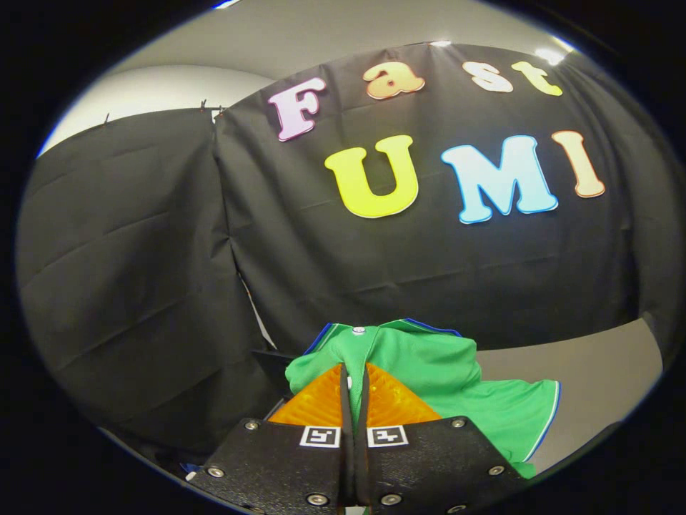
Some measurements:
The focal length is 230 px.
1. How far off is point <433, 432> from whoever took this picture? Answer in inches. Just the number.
2.2
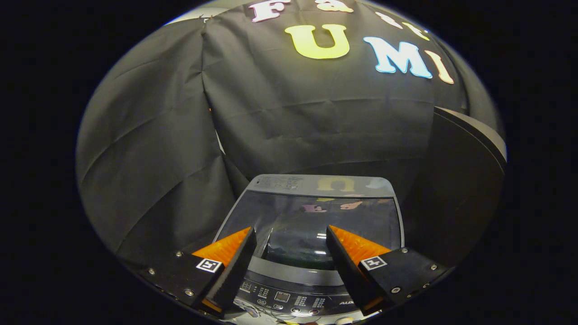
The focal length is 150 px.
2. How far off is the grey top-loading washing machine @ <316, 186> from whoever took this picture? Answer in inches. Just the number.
13.3
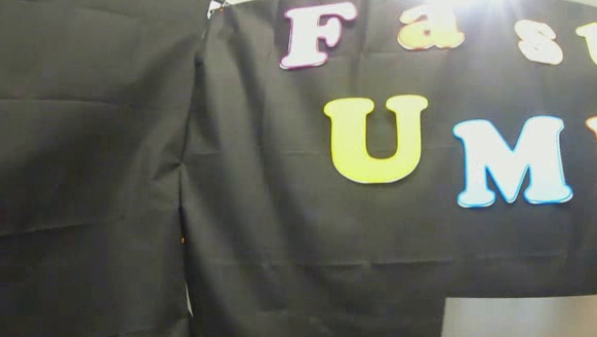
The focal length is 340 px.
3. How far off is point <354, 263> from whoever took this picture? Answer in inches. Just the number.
37.5
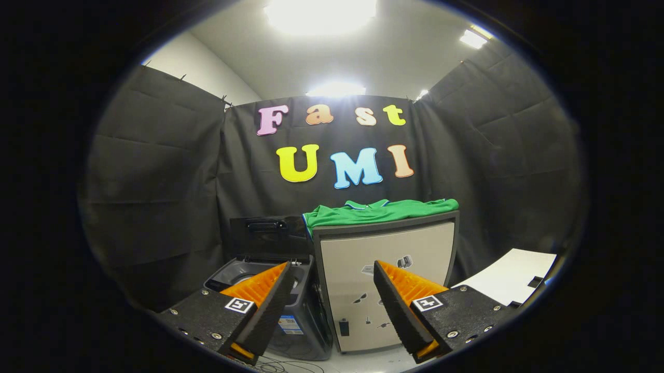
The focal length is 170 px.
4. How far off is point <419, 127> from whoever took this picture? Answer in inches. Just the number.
48.3
